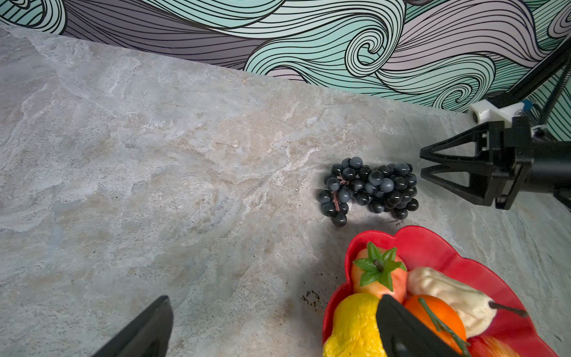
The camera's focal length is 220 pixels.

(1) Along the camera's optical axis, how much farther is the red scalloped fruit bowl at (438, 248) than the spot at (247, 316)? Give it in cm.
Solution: ~6.1 cm
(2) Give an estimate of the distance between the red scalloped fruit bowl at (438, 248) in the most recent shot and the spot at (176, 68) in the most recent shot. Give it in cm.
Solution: ~50.0 cm
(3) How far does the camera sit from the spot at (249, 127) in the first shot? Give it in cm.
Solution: ~37.0 cm
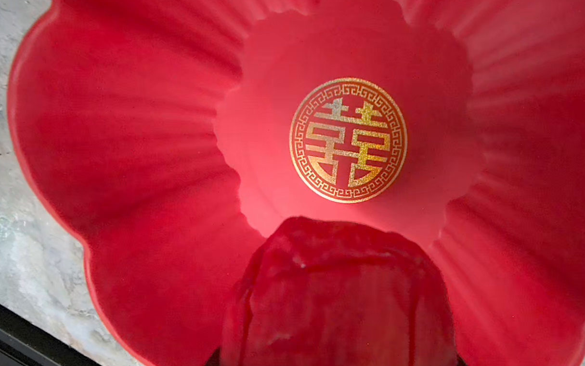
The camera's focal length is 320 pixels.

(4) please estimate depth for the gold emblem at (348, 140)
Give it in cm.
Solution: ~16.7 cm
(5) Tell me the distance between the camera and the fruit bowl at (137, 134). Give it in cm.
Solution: ~16.0 cm
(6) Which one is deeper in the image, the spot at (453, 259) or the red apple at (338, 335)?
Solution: the spot at (453, 259)
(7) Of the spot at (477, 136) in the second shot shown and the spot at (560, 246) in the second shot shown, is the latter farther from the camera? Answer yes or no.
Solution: no
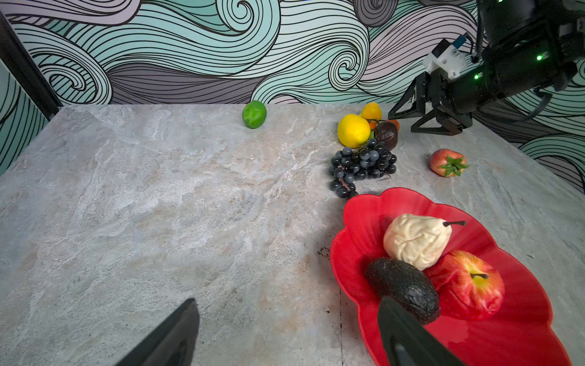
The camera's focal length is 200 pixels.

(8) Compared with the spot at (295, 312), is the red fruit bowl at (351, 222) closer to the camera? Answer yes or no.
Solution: no
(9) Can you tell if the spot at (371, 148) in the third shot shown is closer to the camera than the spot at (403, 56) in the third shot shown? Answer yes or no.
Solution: yes
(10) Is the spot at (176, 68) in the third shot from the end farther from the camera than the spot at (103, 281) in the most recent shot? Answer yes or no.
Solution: yes
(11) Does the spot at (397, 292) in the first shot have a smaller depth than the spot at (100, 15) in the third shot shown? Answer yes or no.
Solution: yes
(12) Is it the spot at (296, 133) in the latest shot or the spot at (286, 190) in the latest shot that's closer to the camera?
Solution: the spot at (286, 190) in the latest shot
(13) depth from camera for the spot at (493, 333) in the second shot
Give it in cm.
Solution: ~14.3 cm
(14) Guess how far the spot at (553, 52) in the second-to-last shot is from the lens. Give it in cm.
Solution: ~12.1 cm
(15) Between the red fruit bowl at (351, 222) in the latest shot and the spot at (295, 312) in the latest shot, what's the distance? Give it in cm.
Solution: ~13.2 cm
